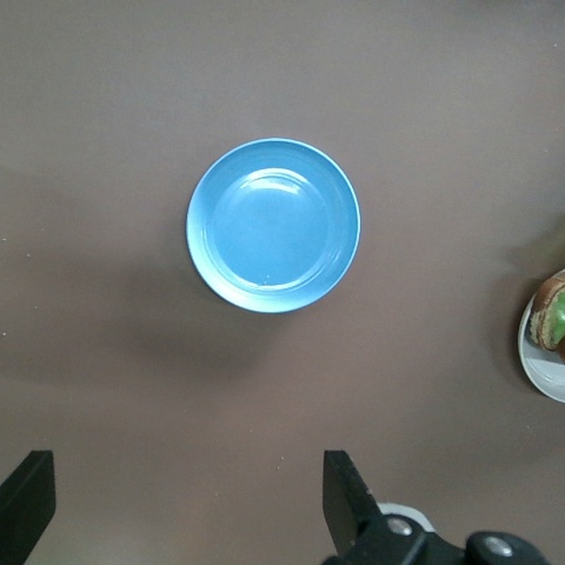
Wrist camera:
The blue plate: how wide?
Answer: Just about 19.6 cm.
